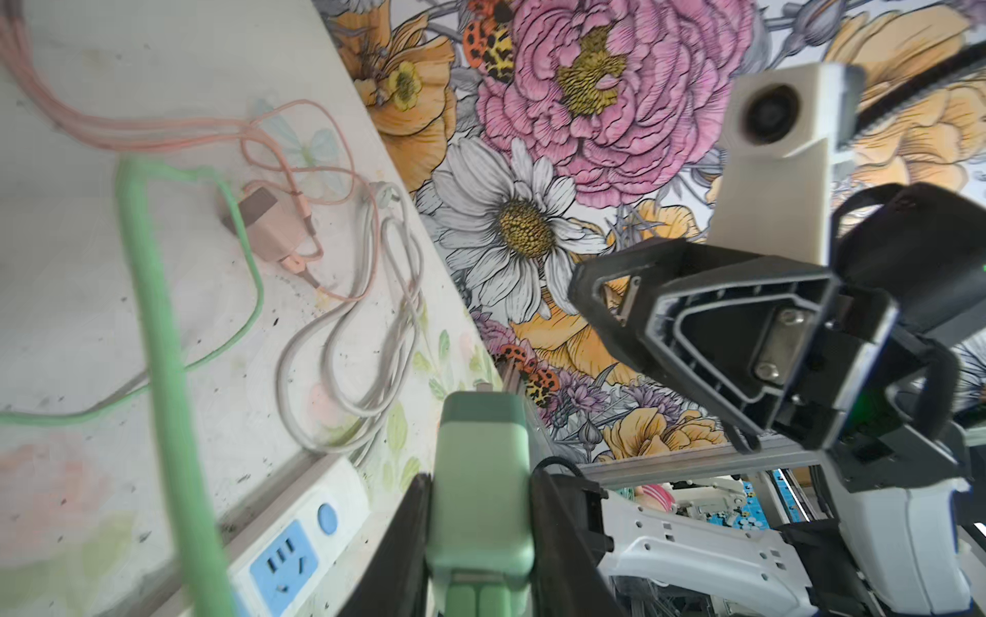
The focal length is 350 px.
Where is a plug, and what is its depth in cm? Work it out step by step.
Location: (480, 481)
Edge pixels: (430, 504), (529, 504)
Size in pixels = 529 − 430 = 99 px
Real size ≈ 2.4 cm
Depth = focal length × real size / size in pixels = 350 × 2.4 / 99 = 8.5 cm
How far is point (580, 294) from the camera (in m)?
0.148
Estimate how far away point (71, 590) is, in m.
0.156
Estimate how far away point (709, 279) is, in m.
0.119
